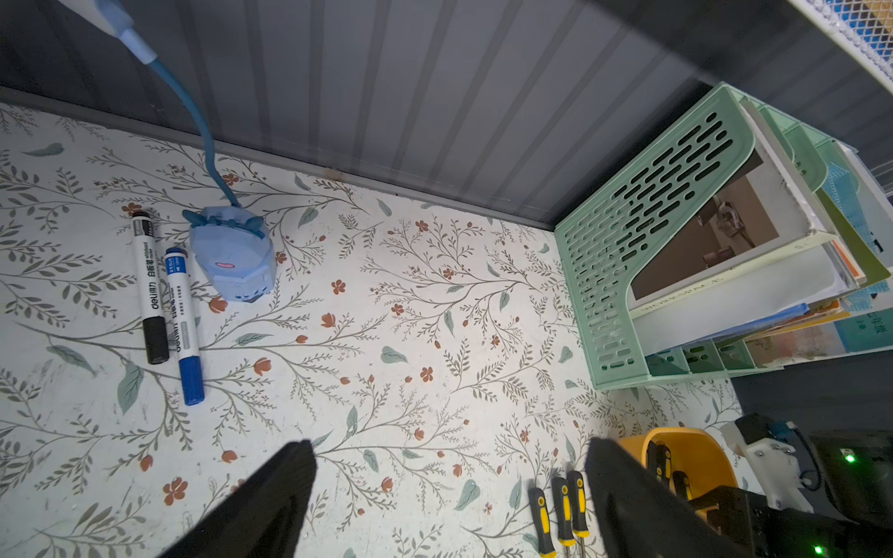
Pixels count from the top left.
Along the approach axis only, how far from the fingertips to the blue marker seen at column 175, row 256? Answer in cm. That'd be 21.3 cm.
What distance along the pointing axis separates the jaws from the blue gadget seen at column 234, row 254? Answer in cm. 17.4 cm ahead.
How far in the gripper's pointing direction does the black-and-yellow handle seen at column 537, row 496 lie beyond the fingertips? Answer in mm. That'd be 145 mm.
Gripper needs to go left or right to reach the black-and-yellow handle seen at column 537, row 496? Right.
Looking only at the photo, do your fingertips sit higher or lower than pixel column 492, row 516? The fingertips are higher in the photo.
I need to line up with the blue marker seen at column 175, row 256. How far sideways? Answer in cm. 25.8 cm left to line up with the blue marker seen at column 175, row 256.
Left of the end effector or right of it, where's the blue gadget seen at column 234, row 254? Left for the blue gadget seen at column 234, row 254.
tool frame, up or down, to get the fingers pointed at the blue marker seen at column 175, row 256 For pointing at the blue marker seen at column 175, row 256, the required vertical shift in gripper coordinates is down.
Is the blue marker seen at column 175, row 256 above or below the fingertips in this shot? The blue marker seen at column 175, row 256 appears above the fingertips in the shot.
